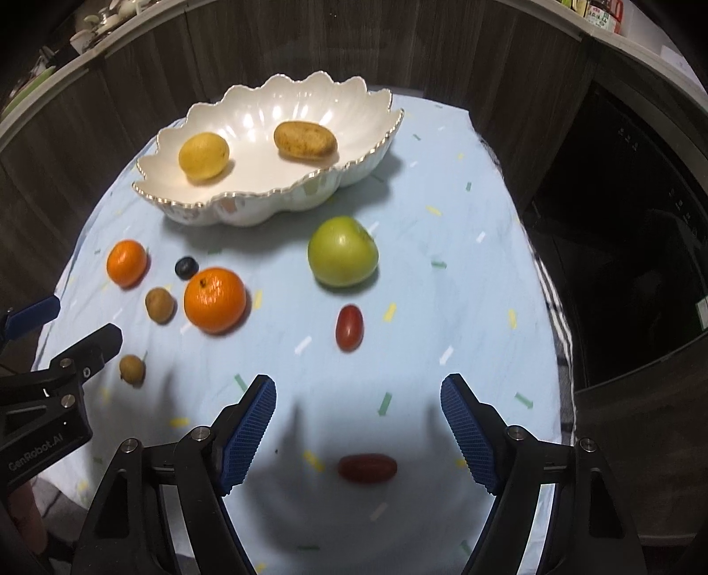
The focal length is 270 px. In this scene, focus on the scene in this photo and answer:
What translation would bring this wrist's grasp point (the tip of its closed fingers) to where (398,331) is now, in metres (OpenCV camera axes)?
(0.026, -0.018, 0.055)

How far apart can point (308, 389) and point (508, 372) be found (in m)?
0.136

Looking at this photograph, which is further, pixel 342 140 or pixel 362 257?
pixel 342 140

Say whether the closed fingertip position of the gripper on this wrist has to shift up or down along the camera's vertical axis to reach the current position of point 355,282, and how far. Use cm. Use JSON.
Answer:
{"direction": "up", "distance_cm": 5.1}

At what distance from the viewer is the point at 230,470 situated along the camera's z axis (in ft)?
0.211

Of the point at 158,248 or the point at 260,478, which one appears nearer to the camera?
the point at 260,478

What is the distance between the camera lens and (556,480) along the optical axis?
54mm

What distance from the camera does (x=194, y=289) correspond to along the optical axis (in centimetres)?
15.9

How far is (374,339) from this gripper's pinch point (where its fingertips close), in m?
0.055

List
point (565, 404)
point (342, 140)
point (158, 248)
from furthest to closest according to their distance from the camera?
point (342, 140), point (158, 248), point (565, 404)

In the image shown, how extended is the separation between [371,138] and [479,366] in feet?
0.768

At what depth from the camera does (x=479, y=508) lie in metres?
0.123

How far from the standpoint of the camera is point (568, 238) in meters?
0.537

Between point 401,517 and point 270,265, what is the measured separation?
0.664ft

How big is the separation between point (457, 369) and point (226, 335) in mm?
162

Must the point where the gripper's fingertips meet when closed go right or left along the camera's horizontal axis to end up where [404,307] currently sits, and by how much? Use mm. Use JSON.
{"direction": "right", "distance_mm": 32}

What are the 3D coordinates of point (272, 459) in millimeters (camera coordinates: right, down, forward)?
(-53, 95, 144)

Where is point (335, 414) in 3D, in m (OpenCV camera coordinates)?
(-0.014, 0.067, 0.159)

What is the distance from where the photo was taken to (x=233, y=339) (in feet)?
0.589

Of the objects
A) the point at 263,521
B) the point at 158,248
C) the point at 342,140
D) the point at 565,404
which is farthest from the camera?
the point at 342,140

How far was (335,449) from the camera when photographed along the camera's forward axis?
0.149 m

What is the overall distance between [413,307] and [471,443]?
0.399 ft

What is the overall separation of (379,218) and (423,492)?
0.697 feet

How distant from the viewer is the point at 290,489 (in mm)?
135

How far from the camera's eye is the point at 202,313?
15.9 centimetres

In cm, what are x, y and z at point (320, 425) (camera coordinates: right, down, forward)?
(-2.3, 7.4, 15.6)

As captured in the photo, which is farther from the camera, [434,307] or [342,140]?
[342,140]
